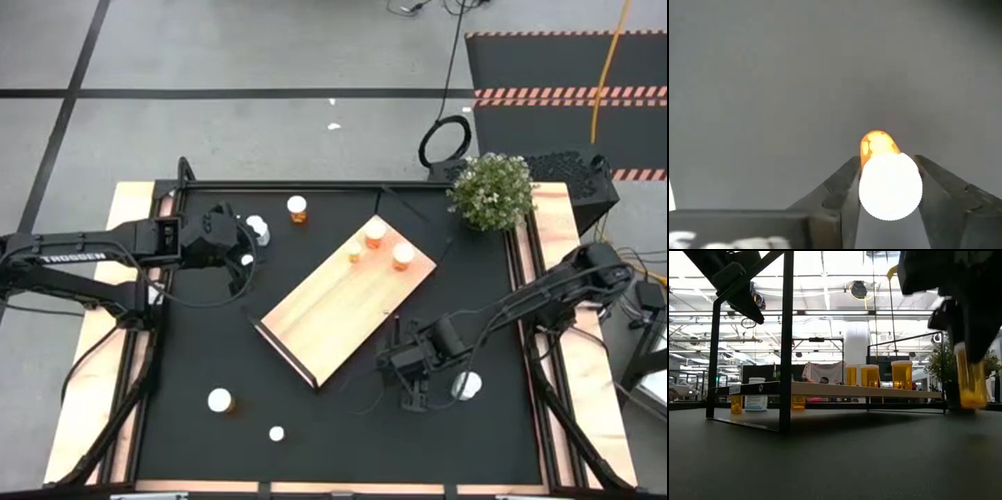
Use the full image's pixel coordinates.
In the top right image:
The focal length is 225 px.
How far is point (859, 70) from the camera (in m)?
0.171
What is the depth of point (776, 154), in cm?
19.2
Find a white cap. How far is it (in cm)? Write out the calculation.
Position in the image: (891, 186)
Edge pixels: (891, 153), (891, 220)
Size in pixels = 220 − 153 = 67 px
Real size ≈ 2.7 cm
Distance from the camera = focal length × real size ÷ size in pixels = 225 × 2.7 ÷ 67 = 9.1 cm
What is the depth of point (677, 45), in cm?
19.0
